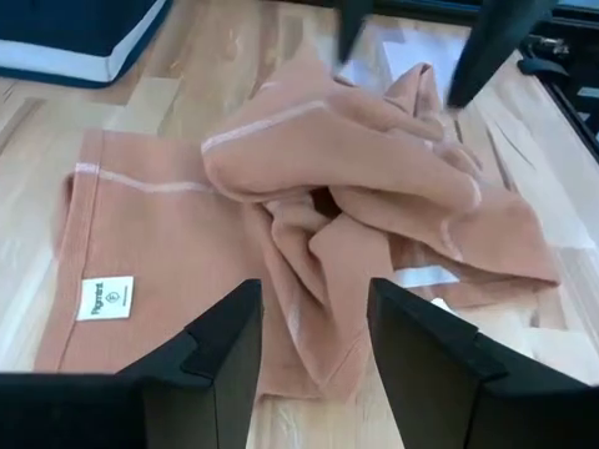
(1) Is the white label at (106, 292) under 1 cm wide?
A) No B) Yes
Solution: A)
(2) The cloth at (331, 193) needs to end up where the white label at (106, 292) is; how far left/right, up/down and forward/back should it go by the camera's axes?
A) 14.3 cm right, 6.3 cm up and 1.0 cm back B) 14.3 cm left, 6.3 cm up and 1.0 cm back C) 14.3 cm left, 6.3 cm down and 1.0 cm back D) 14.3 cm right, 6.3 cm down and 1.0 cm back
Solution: C)
